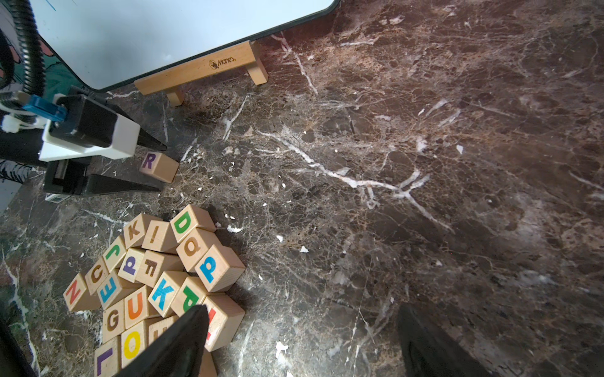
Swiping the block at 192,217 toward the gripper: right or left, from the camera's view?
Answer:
Right
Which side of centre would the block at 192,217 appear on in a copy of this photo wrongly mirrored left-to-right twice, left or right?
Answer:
Left
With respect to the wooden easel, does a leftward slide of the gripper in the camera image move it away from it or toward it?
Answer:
Toward it
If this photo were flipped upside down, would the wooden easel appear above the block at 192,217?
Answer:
No
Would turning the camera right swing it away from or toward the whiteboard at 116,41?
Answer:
Away from
